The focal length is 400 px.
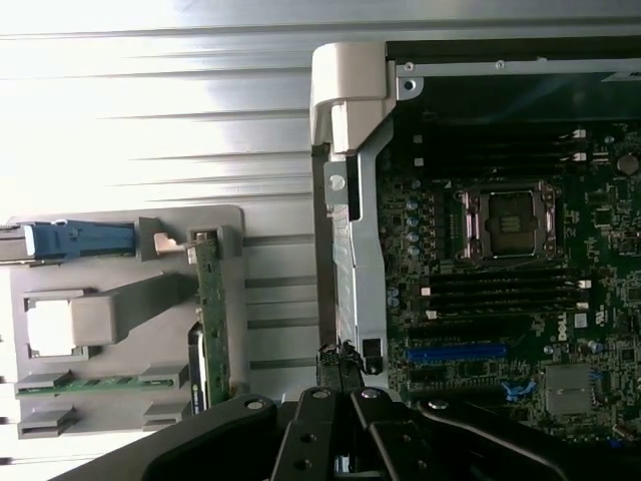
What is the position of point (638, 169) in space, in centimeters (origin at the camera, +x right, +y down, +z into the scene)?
(30.0, -7.1, 36.7)

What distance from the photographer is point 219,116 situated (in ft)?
1.215

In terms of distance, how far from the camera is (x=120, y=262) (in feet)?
1.200

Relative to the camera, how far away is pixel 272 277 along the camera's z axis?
378 millimetres

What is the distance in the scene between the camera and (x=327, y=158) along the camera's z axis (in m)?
0.356

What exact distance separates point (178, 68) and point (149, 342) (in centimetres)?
25.9

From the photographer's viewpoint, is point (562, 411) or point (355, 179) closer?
point (355, 179)

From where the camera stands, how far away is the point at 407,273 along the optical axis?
1.191ft

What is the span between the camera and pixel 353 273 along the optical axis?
0.701ft

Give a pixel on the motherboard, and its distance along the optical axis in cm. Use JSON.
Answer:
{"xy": [501, 301], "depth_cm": 36.4}

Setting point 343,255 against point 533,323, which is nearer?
point 343,255

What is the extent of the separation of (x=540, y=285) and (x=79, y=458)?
0.470m

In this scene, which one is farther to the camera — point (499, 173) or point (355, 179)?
point (499, 173)

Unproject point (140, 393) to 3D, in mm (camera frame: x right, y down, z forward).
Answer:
(-169, 140, 370)

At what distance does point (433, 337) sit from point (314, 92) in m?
0.248

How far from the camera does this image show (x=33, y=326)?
349 mm

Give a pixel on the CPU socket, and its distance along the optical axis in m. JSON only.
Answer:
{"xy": [505, 219], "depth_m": 0.362}

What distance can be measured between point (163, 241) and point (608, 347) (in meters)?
0.431

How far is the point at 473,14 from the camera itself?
1.210ft

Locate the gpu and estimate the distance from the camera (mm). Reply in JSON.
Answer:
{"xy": [207, 290], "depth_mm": 304}
